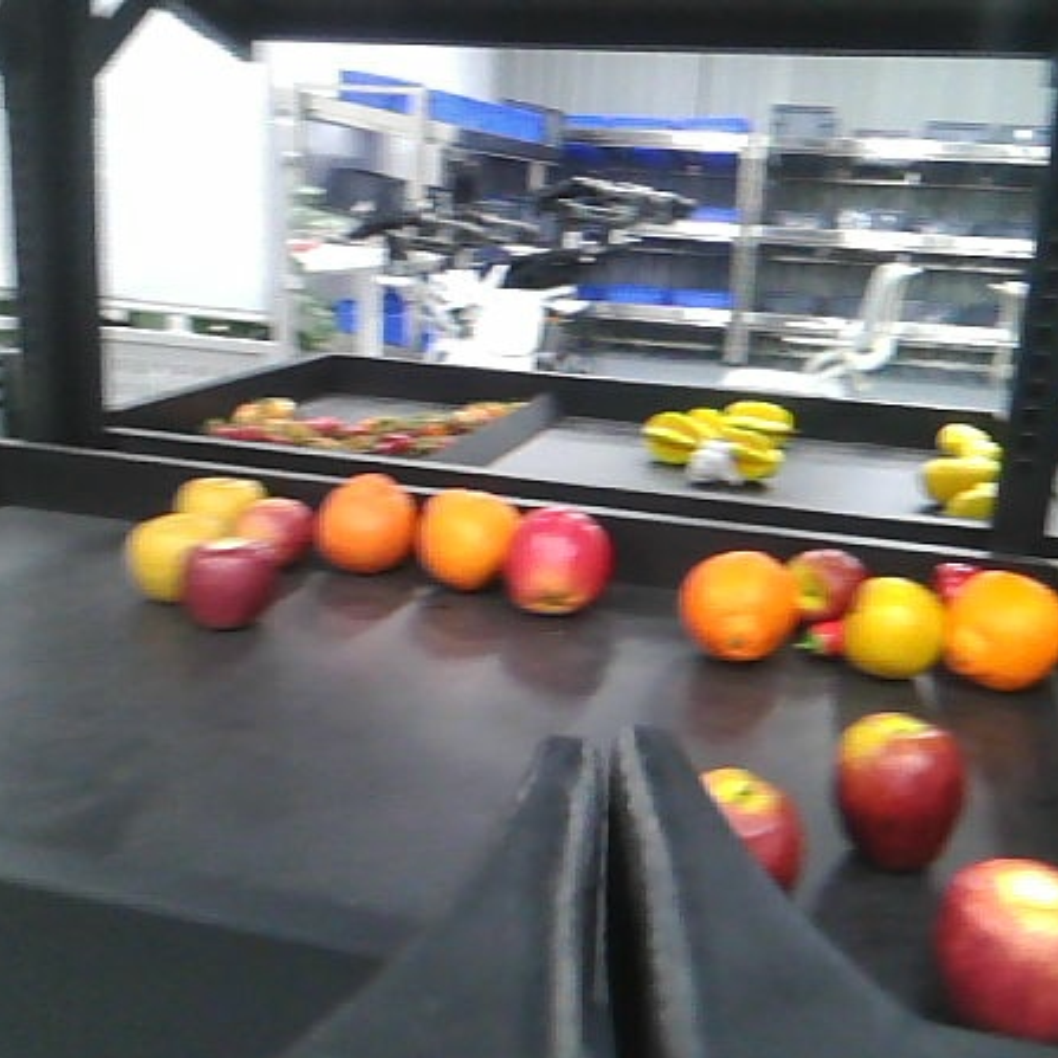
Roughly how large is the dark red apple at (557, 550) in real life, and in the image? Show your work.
Real span ~ 9.5 cm
Opposite edges: (557, 507), (557, 614)
Span in pixels = 614 - 507 = 107 px
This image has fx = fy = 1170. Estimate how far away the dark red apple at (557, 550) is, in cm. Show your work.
Depth = focal length * real span / span in pixels = 1170 * 9.5 / 107 = 103.9 cm
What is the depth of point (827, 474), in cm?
164.9
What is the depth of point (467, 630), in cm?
100.6
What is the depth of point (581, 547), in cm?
102.5
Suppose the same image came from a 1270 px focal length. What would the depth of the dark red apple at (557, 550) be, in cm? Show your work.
Depth = focal length * real span / span in pixels = 1270 * 9.5 / 107 = 112.8 cm
